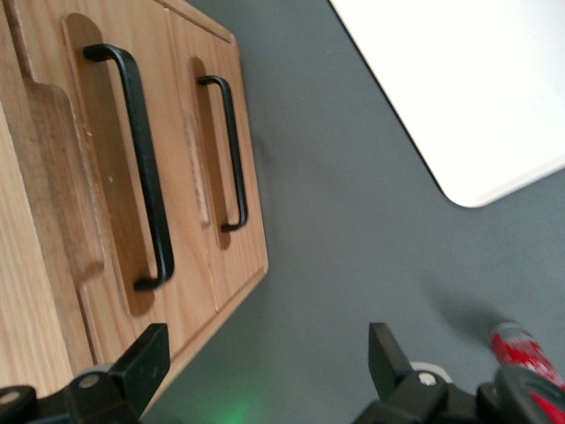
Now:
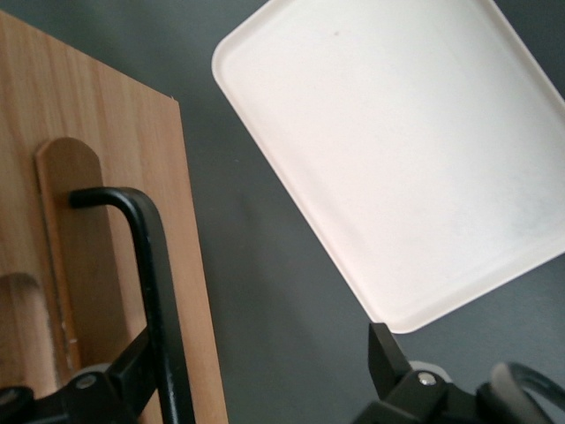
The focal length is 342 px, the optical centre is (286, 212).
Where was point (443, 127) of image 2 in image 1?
[537, 8]
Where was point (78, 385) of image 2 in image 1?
on the gripper
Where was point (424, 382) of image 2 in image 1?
on the gripper
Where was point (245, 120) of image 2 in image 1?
[339, 12]
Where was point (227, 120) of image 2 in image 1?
[321, 13]
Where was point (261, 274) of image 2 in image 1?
[347, 157]
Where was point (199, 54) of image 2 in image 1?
out of view
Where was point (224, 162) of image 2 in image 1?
[317, 54]
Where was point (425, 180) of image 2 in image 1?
[511, 64]
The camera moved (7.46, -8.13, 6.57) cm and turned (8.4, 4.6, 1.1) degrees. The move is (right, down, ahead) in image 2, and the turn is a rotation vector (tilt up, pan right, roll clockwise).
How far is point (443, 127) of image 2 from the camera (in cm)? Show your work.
Match in image 1: (537, 8)
Lens distortion: small
Corrected for the turn = (537, 8) rotated by (-8.4, -4.6, -1.1) degrees = (479, 75)
Parallax in y = 75 − 127 = -52 px
Pixels from centre = 75 − 212 = -137 px
Depth = (focal length × move down − pixels from centre × move ahead) / parallax = (342 × (-8.13) − (-137) × 6.57) / (-52) = (-2780.46 − (-900.09)) / (-52) = -1880.37 / (-52) = 36.2 cm
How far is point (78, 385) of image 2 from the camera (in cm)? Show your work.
Match in image 1: it moves with the camera, so can't triangulate
Estimated depth ≈ 9.6 cm
